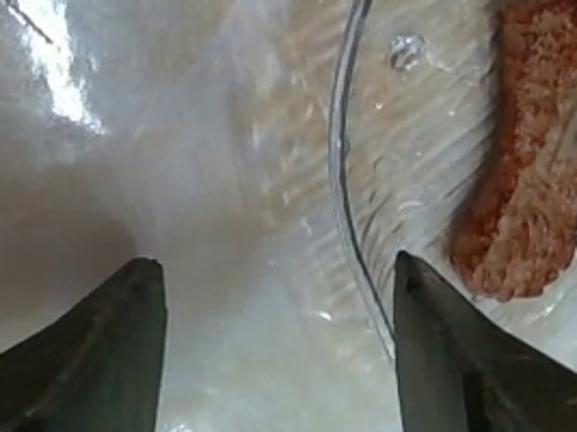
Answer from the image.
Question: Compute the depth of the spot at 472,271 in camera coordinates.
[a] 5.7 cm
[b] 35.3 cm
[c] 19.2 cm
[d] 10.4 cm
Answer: [c]

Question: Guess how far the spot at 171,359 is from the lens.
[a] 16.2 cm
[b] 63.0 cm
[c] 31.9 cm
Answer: [a]

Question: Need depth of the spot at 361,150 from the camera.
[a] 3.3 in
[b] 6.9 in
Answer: [b]

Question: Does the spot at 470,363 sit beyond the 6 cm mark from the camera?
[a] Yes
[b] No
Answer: [a]

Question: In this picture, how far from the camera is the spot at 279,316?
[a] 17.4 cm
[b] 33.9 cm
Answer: [a]

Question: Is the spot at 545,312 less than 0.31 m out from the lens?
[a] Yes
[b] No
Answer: [a]

